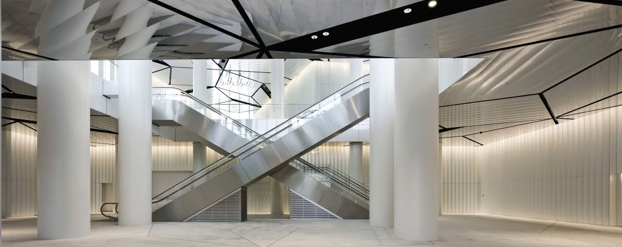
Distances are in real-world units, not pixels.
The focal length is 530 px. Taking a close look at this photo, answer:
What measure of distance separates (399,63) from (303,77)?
23103 mm

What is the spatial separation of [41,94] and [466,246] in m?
11.1

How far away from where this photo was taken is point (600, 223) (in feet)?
61.4

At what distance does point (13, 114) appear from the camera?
21.7 m

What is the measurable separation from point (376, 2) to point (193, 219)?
15.0m

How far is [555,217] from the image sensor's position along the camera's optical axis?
21.7 meters

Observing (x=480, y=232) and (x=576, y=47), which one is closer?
(x=576, y=47)

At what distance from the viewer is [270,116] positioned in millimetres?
29242

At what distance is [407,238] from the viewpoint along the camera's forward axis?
41.6ft

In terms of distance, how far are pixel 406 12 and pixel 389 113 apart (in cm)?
964

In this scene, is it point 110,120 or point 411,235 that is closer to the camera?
point 411,235

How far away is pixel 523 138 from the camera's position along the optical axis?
25047 millimetres

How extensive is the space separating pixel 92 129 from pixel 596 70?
21659 mm

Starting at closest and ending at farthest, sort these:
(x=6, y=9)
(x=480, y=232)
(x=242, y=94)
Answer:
(x=6, y=9) → (x=480, y=232) → (x=242, y=94)

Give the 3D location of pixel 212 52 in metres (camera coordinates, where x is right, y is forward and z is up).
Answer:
(-1.86, 10.14, 1.34)

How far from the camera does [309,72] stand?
35.1m

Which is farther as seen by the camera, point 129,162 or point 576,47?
point 129,162

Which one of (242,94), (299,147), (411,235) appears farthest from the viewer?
(242,94)

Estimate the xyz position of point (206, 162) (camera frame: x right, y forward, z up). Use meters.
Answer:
(-5.92, 30.19, -2.21)

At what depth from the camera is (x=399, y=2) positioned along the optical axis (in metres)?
7.19

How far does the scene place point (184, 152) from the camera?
1281 inches

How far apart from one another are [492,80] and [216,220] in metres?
11.6

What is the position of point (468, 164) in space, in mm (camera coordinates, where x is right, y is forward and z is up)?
(9101, 30910, -2360)
